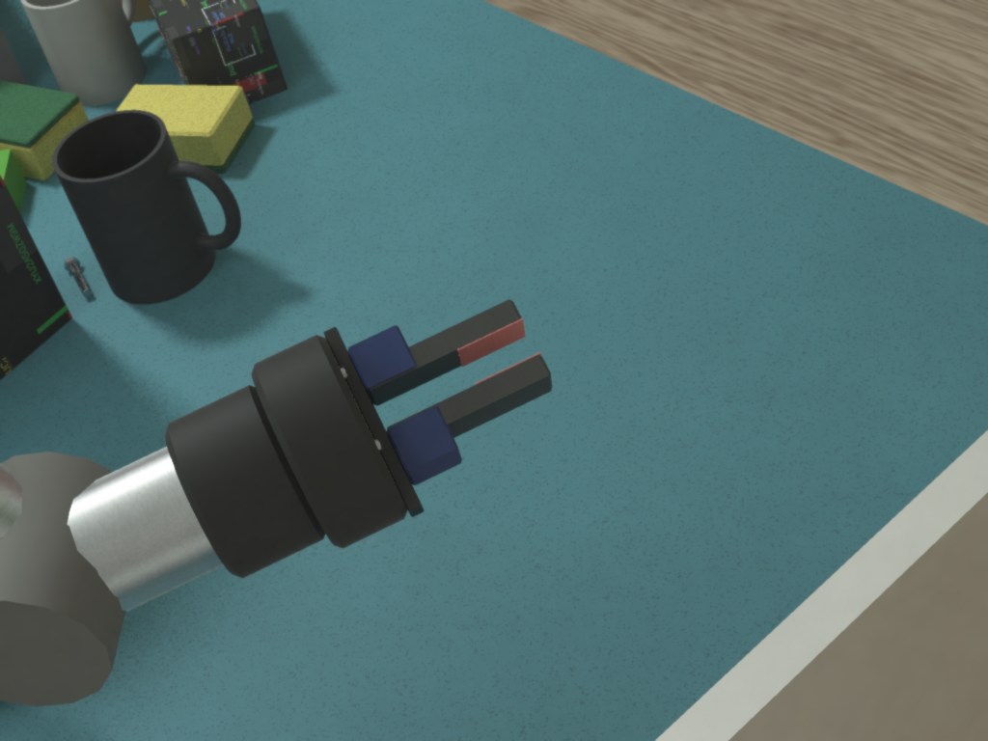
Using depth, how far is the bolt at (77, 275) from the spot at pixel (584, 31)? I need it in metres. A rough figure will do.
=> 1.57 metres
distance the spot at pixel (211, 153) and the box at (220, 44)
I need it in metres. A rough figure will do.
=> 0.09 metres
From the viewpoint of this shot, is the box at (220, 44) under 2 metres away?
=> yes
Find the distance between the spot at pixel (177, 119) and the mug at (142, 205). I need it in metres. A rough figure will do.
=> 0.15 metres
